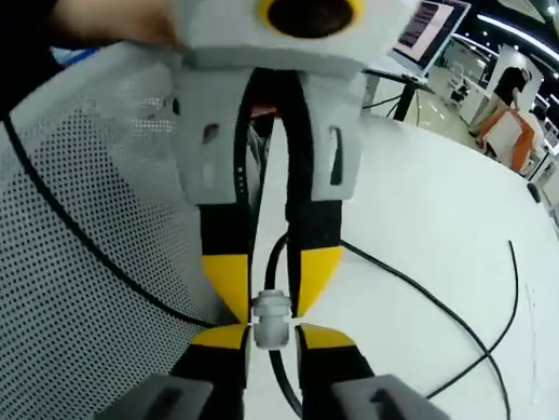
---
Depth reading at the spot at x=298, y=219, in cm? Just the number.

10.2

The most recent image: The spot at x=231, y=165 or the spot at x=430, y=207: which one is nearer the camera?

spot at x=231, y=165

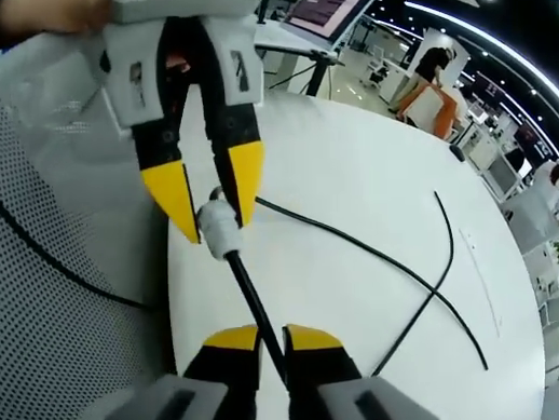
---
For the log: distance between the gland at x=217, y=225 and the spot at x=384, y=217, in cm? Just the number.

30.2

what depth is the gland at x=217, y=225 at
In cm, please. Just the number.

11.8

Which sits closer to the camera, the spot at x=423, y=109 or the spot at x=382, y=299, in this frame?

spot at x=382, y=299

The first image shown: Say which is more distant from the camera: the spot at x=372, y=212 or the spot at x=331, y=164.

spot at x=372, y=212

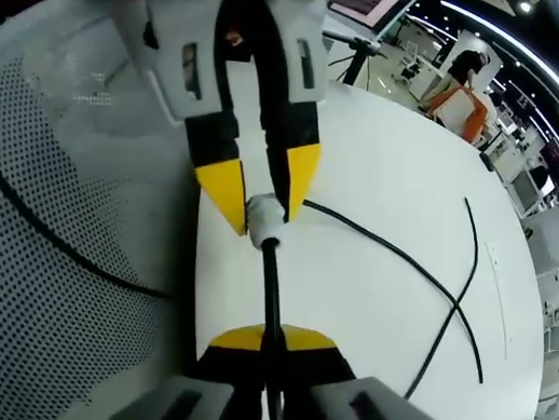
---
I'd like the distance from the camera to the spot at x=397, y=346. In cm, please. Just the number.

19.4

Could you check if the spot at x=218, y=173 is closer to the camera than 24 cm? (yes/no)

yes

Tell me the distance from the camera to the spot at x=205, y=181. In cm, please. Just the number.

10.3

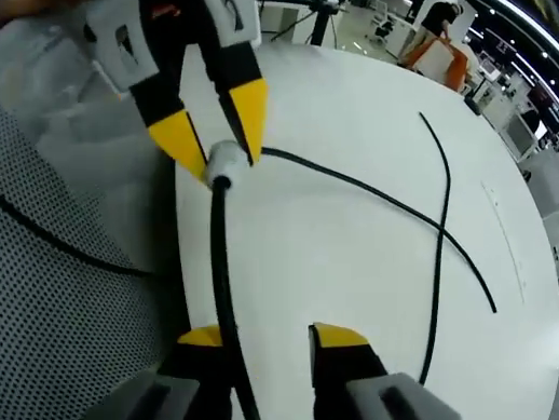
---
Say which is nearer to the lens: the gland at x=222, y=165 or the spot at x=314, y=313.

gland at x=222, y=165

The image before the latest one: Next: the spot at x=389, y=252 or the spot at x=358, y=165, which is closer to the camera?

spot at x=389, y=252

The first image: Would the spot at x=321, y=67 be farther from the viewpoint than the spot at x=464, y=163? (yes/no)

no

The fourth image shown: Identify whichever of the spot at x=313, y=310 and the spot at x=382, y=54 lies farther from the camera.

spot at x=382, y=54

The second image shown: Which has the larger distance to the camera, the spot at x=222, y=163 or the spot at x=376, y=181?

spot at x=376, y=181

